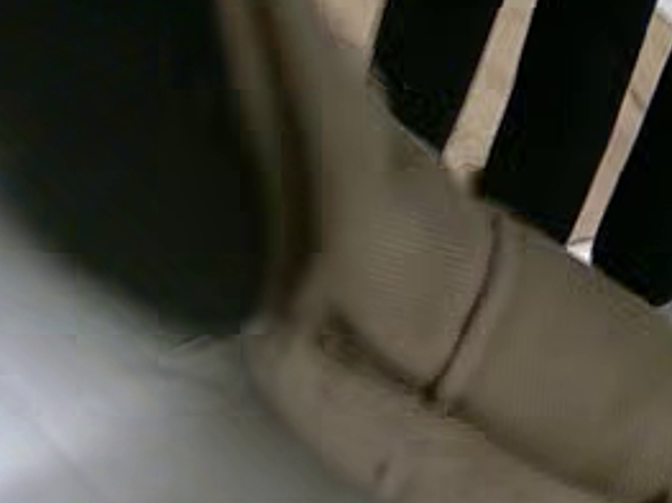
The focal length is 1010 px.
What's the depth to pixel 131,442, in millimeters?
177 mm
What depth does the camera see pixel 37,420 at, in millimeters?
173 mm
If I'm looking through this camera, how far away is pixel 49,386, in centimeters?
18 cm
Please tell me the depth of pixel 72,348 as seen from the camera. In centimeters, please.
19 cm
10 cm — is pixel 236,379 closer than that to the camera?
no
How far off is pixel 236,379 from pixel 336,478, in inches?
1 in
